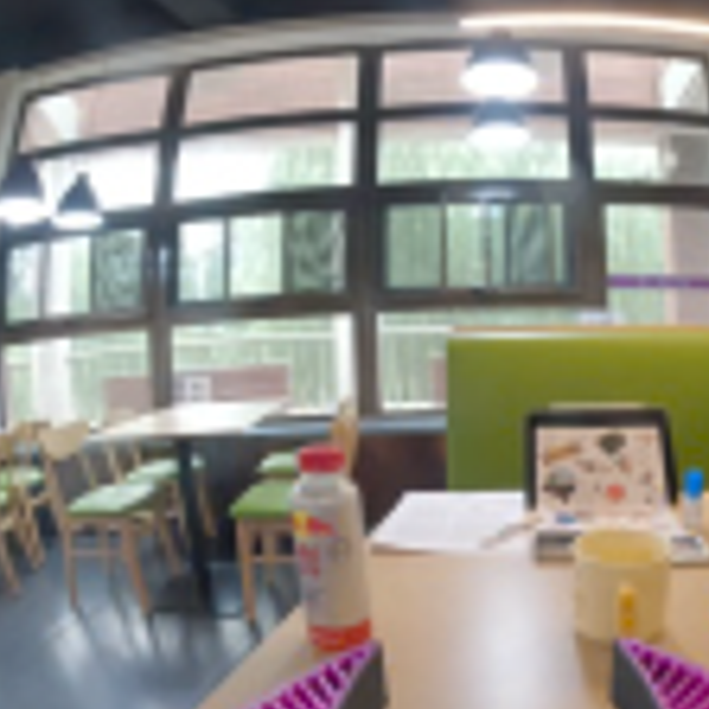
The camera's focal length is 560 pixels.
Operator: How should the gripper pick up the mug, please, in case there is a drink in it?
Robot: Keep it upright and lift slowly
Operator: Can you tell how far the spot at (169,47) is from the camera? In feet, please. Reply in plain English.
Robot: Its depth is about 11 feet.
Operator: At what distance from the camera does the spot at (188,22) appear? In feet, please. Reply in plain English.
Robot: Somewhere near 10 feet.
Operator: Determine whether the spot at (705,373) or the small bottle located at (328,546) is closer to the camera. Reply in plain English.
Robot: Pretty sure it's the small bottle located at (328,546).
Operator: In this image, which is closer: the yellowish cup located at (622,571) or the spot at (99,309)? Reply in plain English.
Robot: The yellowish cup located at (622,571), I think.
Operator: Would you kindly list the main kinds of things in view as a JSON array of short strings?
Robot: ["bottle", "mug", "tablet-like device", "papers", "tables", "chairs", "green bench back", "hanging lamps", "windows"]
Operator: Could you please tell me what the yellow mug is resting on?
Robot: The wooden table
